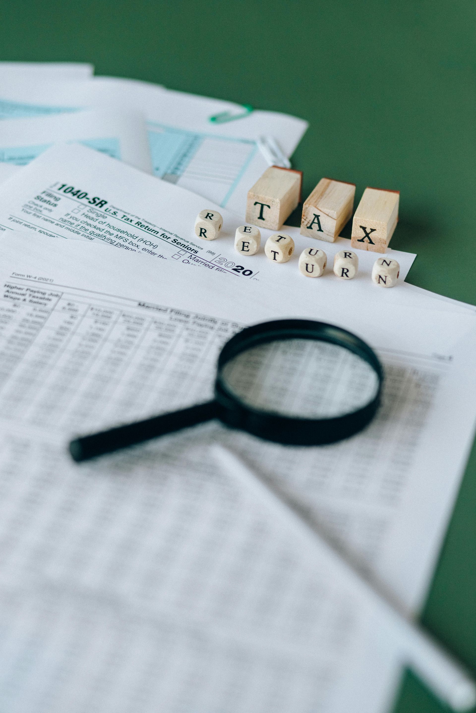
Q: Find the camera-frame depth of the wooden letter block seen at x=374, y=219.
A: 513mm
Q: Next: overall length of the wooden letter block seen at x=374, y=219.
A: 31mm
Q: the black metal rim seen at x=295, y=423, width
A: 65mm
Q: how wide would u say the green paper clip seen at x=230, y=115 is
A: 6mm
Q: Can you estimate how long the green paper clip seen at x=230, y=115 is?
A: 28mm
